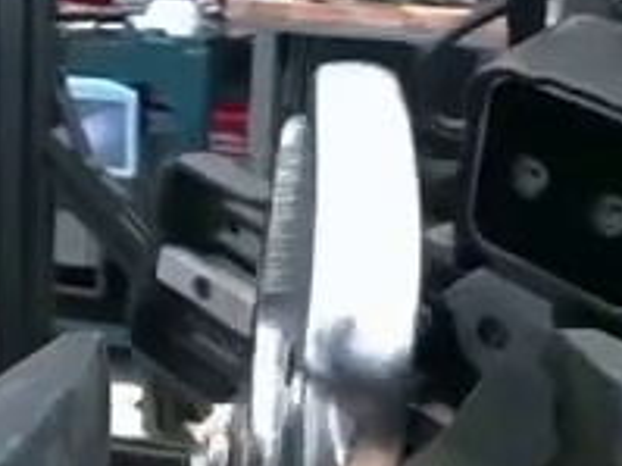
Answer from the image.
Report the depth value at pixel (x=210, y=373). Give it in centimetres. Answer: 25.6 cm
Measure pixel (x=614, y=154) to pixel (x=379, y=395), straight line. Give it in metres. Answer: 0.112 m
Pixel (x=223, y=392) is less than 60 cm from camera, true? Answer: yes
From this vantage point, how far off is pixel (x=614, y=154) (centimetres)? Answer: 19.7 cm
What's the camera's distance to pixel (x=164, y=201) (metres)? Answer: 0.251 m
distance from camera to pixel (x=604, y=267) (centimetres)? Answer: 20.7 cm
